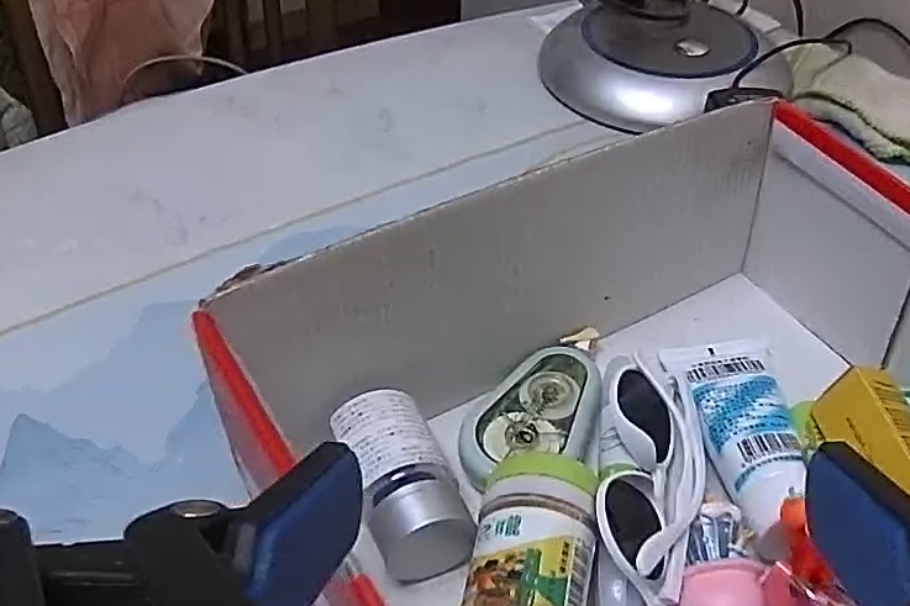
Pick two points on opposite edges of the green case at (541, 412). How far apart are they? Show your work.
True span ≈ 6.2 cm
Edges: (459, 435), (599, 397)
Span in pixels = sqrt((599 - 459)^2 + (435 - 397)^2) = 145 px
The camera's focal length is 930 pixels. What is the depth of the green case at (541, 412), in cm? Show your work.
Depth = focal length * true span / span in pixels = 930 * 6.2 / 145 = 39.8 cm
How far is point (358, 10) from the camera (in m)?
2.335
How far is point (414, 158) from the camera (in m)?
0.573
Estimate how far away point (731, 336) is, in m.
0.465
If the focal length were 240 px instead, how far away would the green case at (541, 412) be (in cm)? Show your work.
Depth = focal length * true span / span in pixels = 240 * 6.2 / 145 = 10.3 cm
